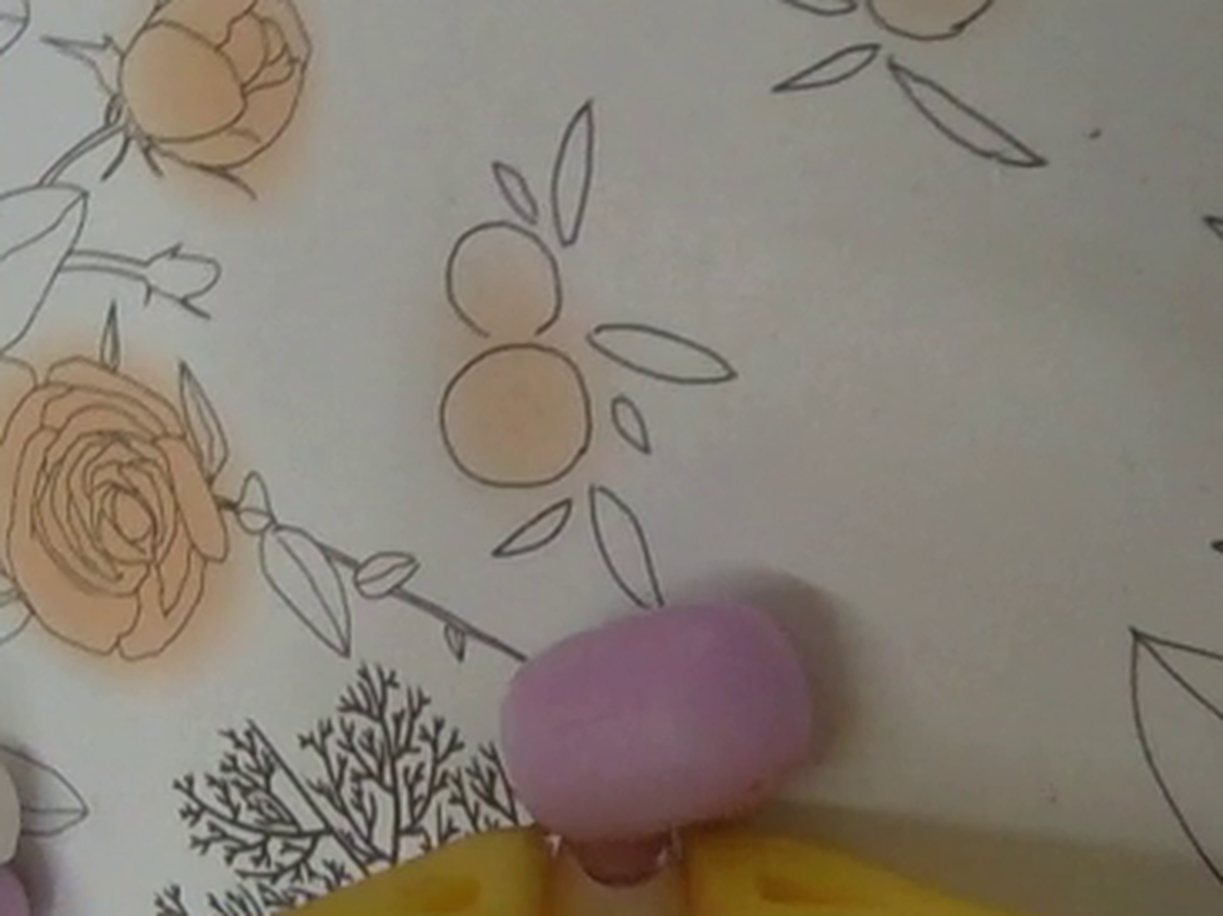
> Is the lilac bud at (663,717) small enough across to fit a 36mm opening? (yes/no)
yes
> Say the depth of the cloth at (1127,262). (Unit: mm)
Maybe 81mm.
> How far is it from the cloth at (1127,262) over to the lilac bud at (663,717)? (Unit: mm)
Estimated: 42mm.
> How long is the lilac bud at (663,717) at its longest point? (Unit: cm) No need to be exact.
Roughly 2cm.
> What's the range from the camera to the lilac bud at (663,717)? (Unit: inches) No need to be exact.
Close to 3in.
